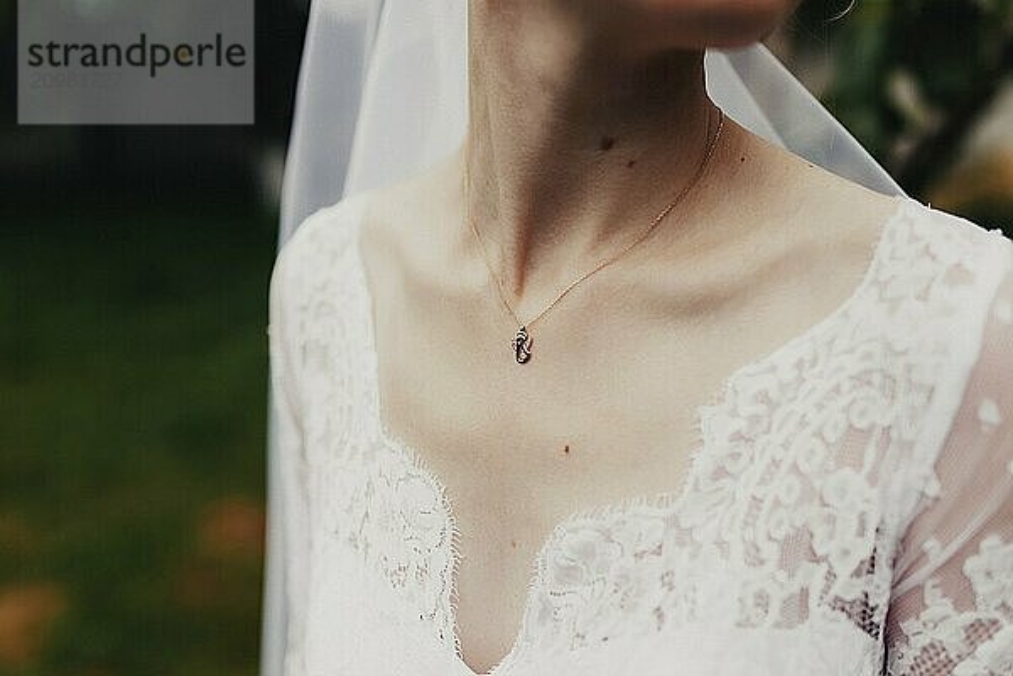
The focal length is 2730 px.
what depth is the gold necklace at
1.22 metres from the camera.

